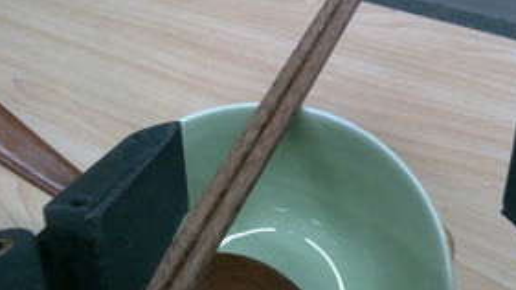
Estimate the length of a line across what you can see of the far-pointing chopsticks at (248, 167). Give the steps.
Actual span: about 1.2 cm
Edge pixels: (229, 156), (259, 173)
Span in the image = sqrt((259 - 229)^2 + (173 - 156)^2) = 34 px
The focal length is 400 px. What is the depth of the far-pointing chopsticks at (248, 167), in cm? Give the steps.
Depth = focal length * actual span / span in the image = 400 * 1.2 / 34 = 14.1 cm
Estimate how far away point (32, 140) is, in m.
0.13
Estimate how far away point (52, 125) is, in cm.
24.0
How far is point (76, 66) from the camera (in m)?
0.27
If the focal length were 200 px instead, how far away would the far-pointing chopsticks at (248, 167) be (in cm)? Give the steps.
Depth = focal length * actual span / span in the image = 200 * 1.2 / 34 = 7.1 cm
